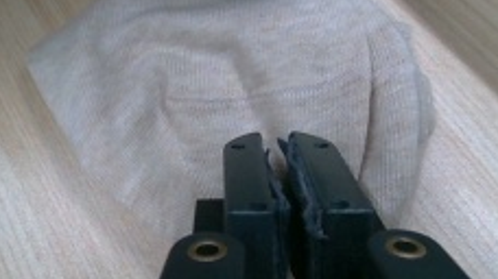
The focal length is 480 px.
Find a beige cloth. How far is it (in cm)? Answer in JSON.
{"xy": [202, 59], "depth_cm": 9.8}
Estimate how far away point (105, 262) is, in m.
0.119
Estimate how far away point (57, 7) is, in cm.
14.8
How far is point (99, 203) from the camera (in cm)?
12.4
